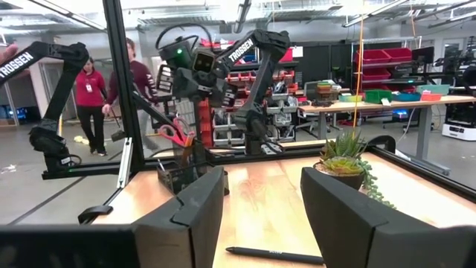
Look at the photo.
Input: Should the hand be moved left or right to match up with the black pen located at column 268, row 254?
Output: right
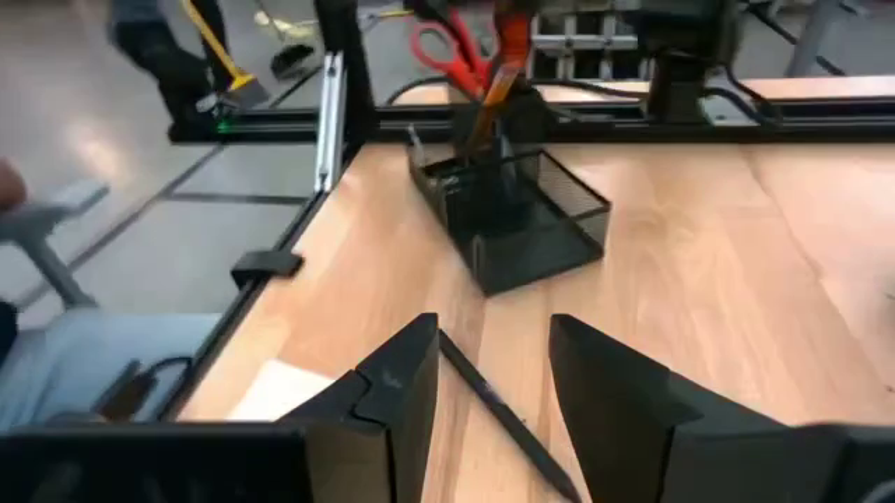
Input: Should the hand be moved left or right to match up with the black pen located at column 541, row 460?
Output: right
